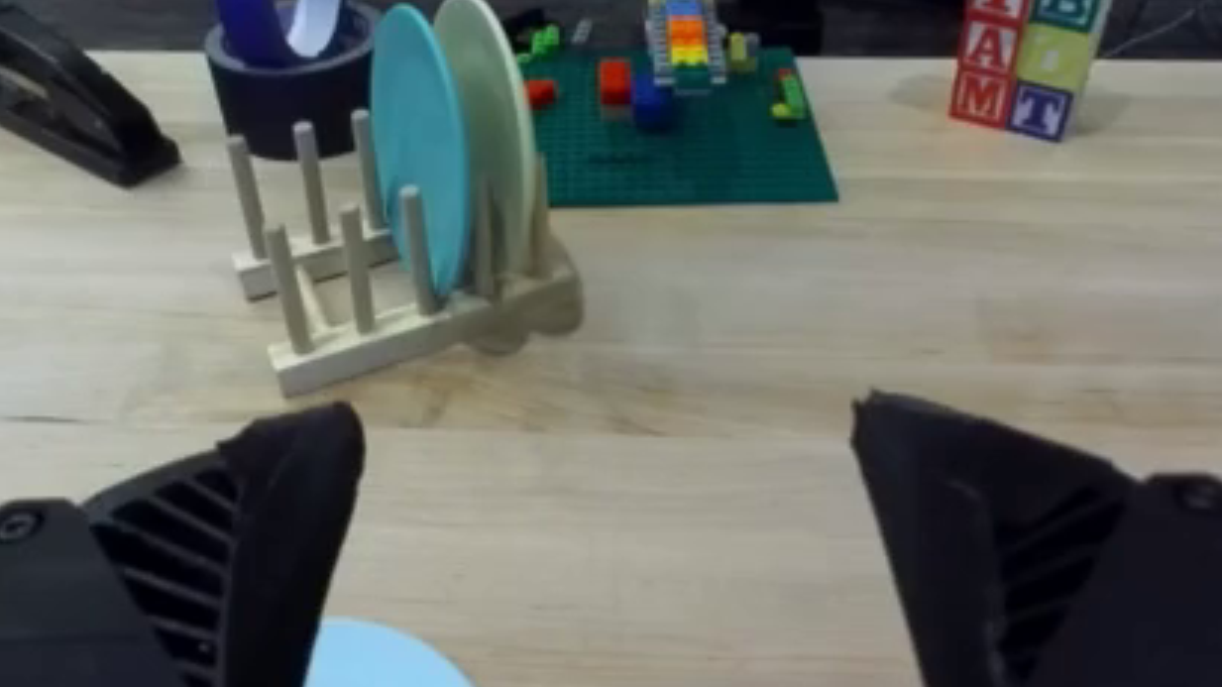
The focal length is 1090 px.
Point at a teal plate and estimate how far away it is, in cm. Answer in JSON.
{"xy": [414, 87], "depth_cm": 41.7}
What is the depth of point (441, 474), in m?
0.39
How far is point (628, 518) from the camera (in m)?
0.37
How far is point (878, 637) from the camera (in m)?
0.33
